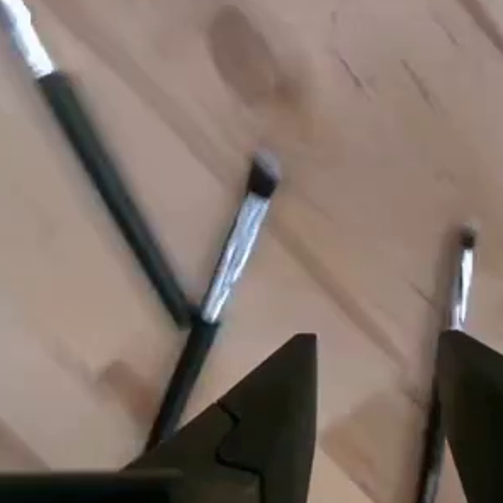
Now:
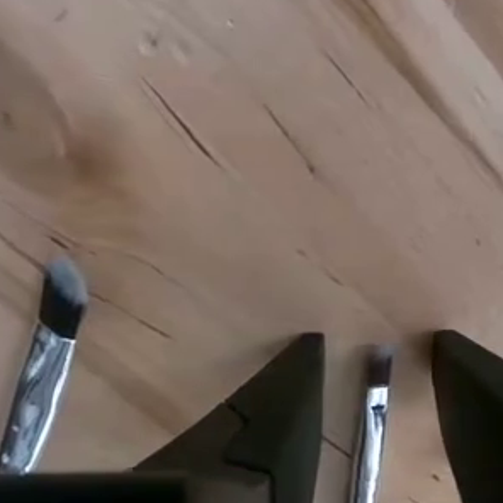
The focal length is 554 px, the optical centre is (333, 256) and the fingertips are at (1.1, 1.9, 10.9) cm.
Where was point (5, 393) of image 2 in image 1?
[216, 245]
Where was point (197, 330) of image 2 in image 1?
[344, 211]
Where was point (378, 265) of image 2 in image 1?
[469, 168]
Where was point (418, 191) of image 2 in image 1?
[499, 117]
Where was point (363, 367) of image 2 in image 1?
[458, 237]
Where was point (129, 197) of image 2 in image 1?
[312, 116]
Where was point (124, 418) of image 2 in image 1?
[289, 270]
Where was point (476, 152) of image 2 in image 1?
out of view
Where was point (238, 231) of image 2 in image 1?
[377, 142]
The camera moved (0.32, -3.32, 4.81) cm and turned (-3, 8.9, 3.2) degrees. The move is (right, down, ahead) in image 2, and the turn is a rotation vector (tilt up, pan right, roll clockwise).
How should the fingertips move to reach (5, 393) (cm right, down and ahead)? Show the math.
Match in image 1: (216, 245)
Lens distortion: small
Without the rotation = (216, 245) rotated by (3, -8.9, -3.2) degrees = (121, 224)
Disparity in y = 224 - 393 = -169 px
Pixels from centre = 224 - 256 = -32 px
Depth = (focal length * move down - pixels from centre * move ahead) / disparity = (554 * (-3.32) - (-32) * 4.81) / (-169) = (-1839.28 - (-153.92)) / (-169) = -1685.36 / (-169) = 10.0 cm
Right of the camera = (x - centre x) * depth / focal length = (5 - 333) * 10.0 / 554 = -5.9 cm
Down from the camera = (y - centre y) * depth / focal length = (393 - 256) * 10.0 / 554 = 2.5 cm
Offset = (right, down, depth) - fingertips = (-5.9, 2.5, 10.0) - (1.1, 1.9, 10.9) = (-7.0, 0.6, -0.9) cm
Is that point where the fingertips would close? no
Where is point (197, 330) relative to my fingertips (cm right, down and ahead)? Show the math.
Match in image 1: (344, 211)
Lens distortion: small
Without the rotation = (344, 211) rotated by (3, -8.9, -3.2) degrees = (254, 183)
Disparity in y = 183 - 330 = -147 px
Pixels from centre = 183 - 256 = -73 px
Depth = (focal length * move down - pixels from centre * move ahead) / disparity = (554 * (-3.32) - (-73) * 4.81) / (-147) = (-1839.28 - (-351.13)) / (-147) = -1488.15 / (-147) = 10.1 cm
Right of the camera = (x - centre x) * depth / focal length = (197 - 333) * 10.1 / 554 = -2.5 cm
Down from the camera = (y - centre y) * depth / focal length = (330 - 256) * 10.1 / 554 = 1.3 cm
Offset = (right, down, depth) - fingertips = (-2.5, 1.3, 10.1) - (1.1, 1.9, 10.9) = (-3.6, -0.6, -0.8) cm
Is that point where the fingertips would close? maybe
